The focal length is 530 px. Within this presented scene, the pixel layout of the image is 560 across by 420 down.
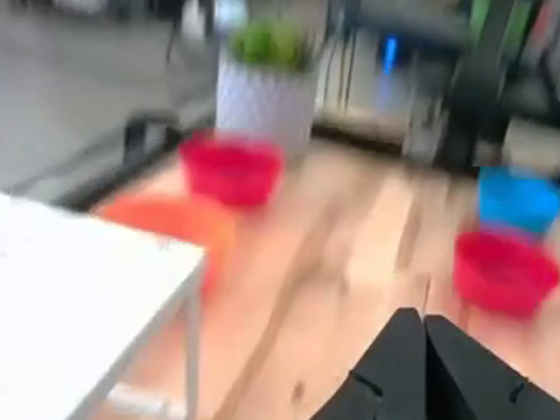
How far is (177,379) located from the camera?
0.36 m

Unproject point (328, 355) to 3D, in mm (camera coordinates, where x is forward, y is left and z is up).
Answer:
(392, -37, -109)

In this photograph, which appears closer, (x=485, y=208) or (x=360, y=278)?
(x=360, y=278)

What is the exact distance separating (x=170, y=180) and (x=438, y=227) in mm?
285

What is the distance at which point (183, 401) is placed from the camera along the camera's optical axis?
1.146 feet

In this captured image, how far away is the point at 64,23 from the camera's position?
11.302 ft

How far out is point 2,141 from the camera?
2.22 m

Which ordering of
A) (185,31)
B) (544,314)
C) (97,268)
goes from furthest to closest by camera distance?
(185,31), (544,314), (97,268)

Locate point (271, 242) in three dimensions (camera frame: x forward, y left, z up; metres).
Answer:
(0.503, 0.006, -0.031)

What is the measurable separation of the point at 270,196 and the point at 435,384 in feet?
1.61

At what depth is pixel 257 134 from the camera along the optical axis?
0.70m

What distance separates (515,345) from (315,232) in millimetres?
214

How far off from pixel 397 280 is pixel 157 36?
3302 mm

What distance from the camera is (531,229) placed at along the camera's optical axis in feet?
1.85

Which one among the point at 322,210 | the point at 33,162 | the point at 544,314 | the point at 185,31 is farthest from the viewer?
the point at 185,31

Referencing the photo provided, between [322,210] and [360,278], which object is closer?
[360,278]

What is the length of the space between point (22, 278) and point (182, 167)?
355 millimetres

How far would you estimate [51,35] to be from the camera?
3.25 meters

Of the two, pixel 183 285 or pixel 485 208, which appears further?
pixel 485 208

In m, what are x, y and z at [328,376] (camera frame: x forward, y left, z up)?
(0.374, -0.035, -0.120)

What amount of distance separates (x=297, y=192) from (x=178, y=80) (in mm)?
2482

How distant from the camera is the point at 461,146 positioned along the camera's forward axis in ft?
2.39

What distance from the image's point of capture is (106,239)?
0.27 m
